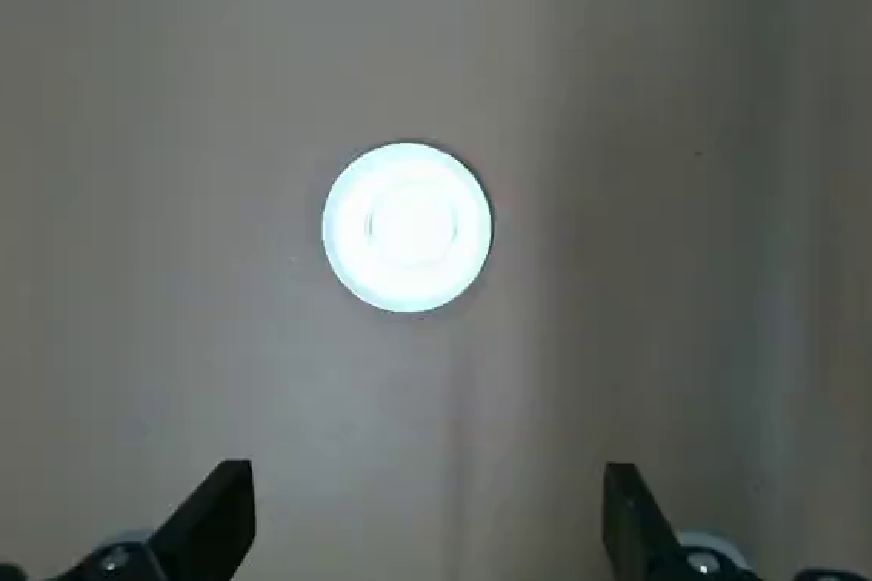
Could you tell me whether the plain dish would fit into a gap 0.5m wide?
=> Yes.
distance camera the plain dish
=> 0.673m.
